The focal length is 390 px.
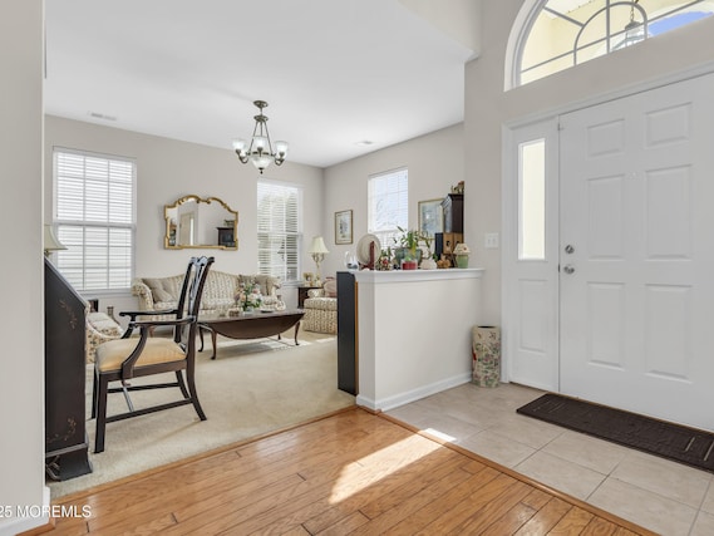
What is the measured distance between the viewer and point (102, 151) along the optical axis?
5382 millimetres

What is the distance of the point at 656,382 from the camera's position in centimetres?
237

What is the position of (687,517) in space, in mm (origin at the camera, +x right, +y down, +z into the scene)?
(1275, 963, 1467)

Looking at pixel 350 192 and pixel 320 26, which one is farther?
pixel 350 192

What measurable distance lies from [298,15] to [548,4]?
1.98 meters

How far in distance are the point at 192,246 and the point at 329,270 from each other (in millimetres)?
2514

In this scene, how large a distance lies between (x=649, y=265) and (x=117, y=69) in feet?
15.6

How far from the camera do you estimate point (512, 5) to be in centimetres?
314

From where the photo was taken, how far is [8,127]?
1398mm

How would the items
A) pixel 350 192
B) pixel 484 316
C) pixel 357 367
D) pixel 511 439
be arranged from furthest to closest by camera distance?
pixel 350 192, pixel 484 316, pixel 357 367, pixel 511 439

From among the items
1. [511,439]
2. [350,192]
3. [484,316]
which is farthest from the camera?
[350,192]

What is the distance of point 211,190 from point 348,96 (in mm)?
2986

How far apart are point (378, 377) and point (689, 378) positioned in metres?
1.86

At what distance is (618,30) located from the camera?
2625mm

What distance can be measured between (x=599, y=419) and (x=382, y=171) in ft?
16.3

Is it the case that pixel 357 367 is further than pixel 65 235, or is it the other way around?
pixel 65 235

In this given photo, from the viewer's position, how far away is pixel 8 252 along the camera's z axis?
1.40 meters

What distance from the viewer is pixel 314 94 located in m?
4.36

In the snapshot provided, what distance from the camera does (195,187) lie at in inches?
241

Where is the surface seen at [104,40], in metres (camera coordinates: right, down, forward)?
(-2.08, -1.88, 3.29)

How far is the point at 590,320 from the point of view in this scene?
8.78 feet

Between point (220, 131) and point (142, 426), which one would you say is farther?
point (220, 131)

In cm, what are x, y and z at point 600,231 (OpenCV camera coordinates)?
(167, -25, 263)
